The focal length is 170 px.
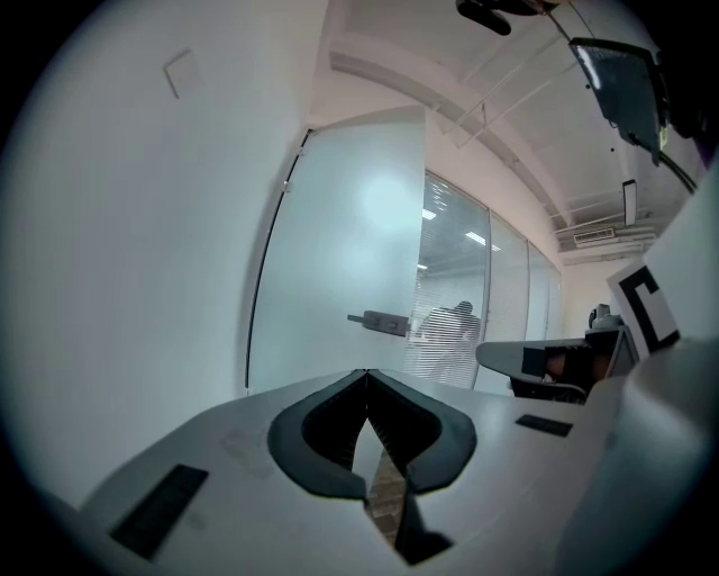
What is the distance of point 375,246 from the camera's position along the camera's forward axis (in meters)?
0.699

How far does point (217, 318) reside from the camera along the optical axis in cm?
73.1

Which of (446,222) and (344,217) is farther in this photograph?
(446,222)

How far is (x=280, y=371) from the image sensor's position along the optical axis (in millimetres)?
818

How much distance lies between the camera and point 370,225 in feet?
2.376

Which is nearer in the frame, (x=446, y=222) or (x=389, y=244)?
(x=389, y=244)

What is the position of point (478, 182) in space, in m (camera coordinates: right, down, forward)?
(1.383, -1.260, 1.586)

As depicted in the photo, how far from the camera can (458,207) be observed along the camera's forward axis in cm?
146.6

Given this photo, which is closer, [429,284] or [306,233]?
[306,233]

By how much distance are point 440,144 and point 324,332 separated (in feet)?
7.246

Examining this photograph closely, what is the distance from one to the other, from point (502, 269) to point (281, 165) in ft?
7.824

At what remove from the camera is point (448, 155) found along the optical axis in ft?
4.826

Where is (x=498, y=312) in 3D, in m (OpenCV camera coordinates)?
(1.536, 0.262, 1.595)

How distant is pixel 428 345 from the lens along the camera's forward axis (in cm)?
131.1

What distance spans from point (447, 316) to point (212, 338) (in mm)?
1670

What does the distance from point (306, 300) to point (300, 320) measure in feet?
0.327

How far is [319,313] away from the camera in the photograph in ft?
2.508

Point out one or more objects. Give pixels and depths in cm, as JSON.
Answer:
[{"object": "door", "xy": [337, 259], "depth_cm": 76.5}]
